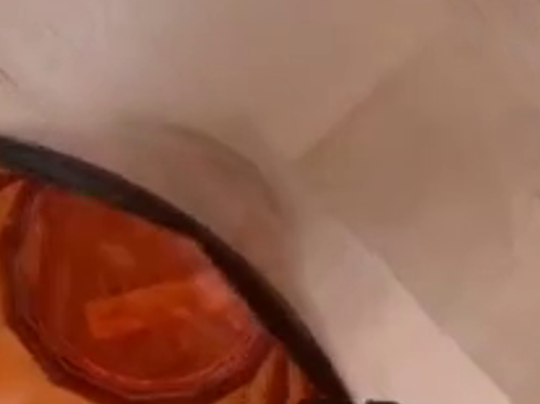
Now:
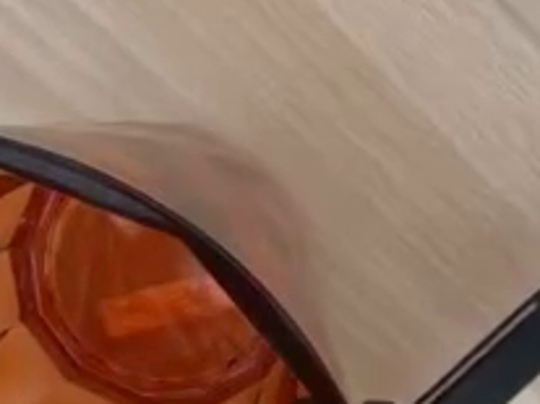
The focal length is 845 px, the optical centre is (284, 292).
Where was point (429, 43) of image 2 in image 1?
out of view
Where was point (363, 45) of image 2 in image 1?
out of view
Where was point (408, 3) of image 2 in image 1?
out of view
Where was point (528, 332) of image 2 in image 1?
out of view
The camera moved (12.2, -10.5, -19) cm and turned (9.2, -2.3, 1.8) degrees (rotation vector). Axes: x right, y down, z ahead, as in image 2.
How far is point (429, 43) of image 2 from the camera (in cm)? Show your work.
In image 1: out of view, so can't triangulate
Depth: about 19.7 cm
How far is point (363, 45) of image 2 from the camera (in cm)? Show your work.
In image 1: out of view, so can't triangulate
Depth: about 19.9 cm
